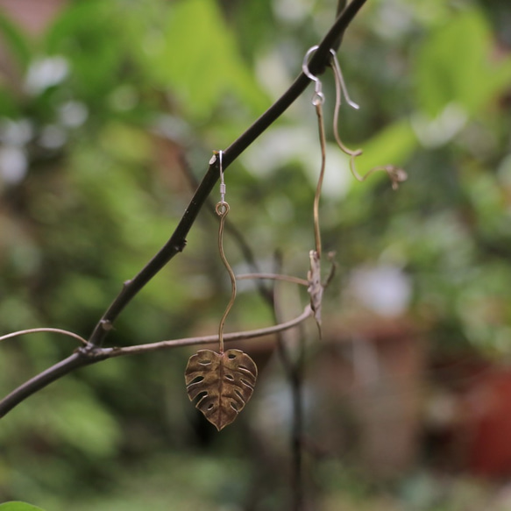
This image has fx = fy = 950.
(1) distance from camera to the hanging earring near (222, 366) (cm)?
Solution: Looks like 25.5 cm.
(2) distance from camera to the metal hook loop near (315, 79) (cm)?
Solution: Looks like 24.8 cm.
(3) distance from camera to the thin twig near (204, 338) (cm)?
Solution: Looks like 26.4 cm.
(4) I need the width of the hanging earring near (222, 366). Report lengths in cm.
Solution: I'd put it at 1.6 cm.
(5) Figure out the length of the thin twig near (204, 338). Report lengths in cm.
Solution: It's 6.1 cm long.
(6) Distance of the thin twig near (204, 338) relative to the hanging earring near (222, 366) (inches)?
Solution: Looks like 0.5 in.
